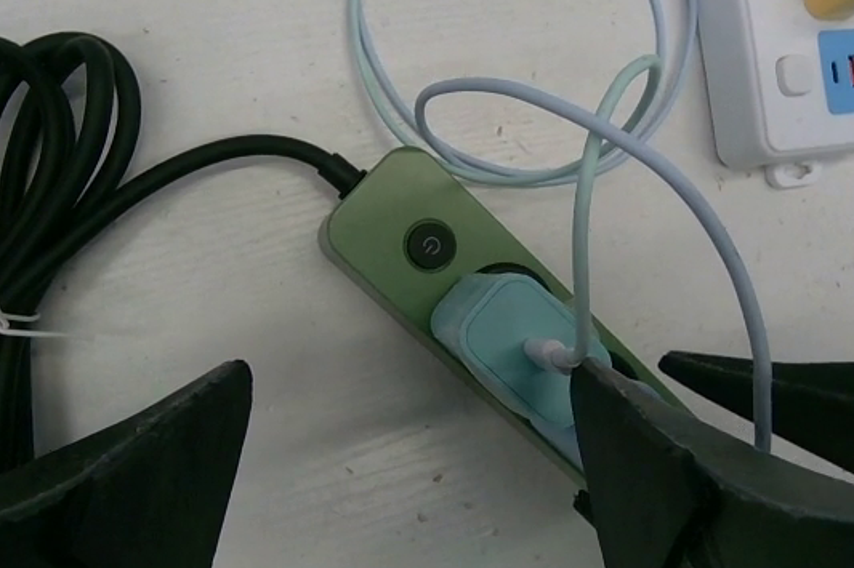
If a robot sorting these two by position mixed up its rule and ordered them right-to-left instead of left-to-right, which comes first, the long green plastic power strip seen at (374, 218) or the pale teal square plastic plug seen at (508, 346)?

the pale teal square plastic plug

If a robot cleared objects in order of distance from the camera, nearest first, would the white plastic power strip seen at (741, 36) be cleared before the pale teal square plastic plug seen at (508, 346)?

no

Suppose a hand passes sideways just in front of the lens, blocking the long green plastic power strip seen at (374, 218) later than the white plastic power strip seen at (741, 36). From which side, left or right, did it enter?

right

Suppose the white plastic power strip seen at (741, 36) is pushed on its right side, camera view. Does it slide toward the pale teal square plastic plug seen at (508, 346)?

yes

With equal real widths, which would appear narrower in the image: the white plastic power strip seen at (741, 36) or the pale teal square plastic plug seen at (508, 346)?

the white plastic power strip

